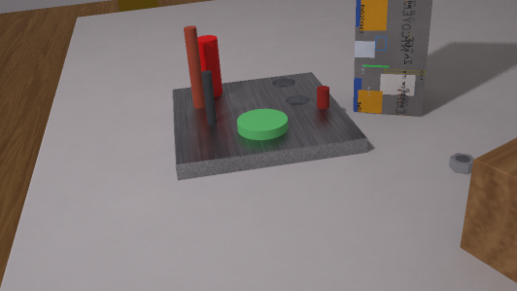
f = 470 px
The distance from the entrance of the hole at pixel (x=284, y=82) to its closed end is 7 millimeters.
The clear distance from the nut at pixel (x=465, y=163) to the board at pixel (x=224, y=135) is 51 millimeters.
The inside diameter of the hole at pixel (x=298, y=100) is 19 millimeters.
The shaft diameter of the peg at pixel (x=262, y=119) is 36 millimeters.
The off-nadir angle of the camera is 61 degrees.
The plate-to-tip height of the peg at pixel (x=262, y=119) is 7 millimeters.
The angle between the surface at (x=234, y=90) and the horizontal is 0 degrees.
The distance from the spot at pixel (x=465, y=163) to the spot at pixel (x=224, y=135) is 154 millimeters.
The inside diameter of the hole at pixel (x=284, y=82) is 20 millimeters.
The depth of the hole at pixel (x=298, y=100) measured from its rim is 6 millimeters.
